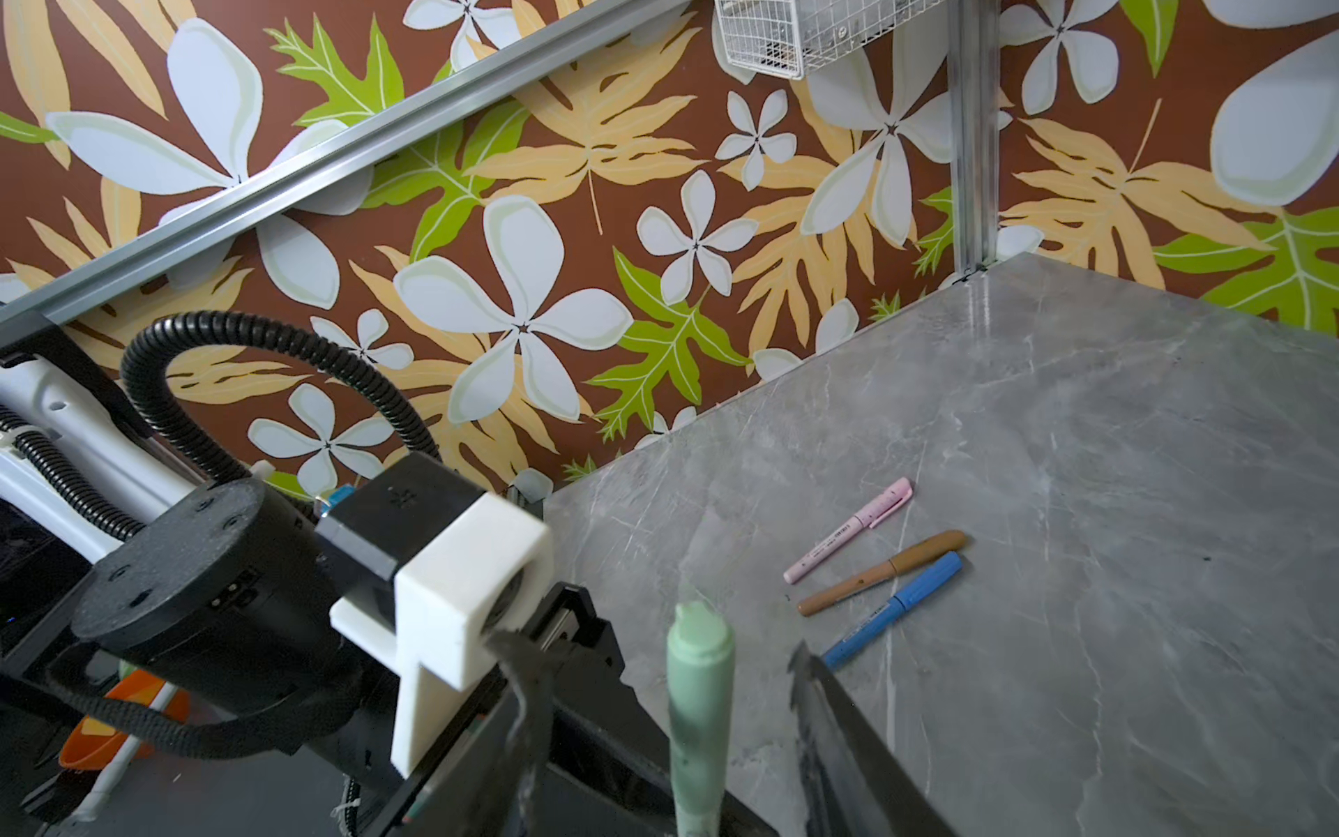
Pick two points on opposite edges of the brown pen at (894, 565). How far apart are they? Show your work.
Actual size ≈ 13.9 cm
Opposite edges: (798, 609), (964, 534)
Apparent size = √((964 − 798)² + (609 − 534)²) = 182 px
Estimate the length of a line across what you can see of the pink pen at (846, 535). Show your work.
Actual size ≈ 13.6 cm
Opposite edges: (788, 582), (910, 484)
Apparent size = √((910 − 788)² + (582 − 484)²) = 156 px
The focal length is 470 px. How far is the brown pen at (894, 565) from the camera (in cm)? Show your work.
Depth = focal length × actual size ÷ apparent size = 470 × 13.9 ÷ 182 = 35.9 cm
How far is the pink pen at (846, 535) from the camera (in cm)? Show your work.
Depth = focal length × actual size ÷ apparent size = 470 × 13.6 ÷ 156 = 41.0 cm
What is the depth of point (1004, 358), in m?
0.493
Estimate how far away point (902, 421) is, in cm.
48.3
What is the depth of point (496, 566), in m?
0.107
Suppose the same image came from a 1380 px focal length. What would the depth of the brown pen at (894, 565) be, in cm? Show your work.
Depth = focal length × actual size ÷ apparent size = 1380 × 13.9 ÷ 182 = 105.4 cm
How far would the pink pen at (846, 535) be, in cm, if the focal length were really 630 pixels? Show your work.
Depth = focal length × actual size ÷ apparent size = 630 × 13.6 ÷ 156 = 54.9 cm
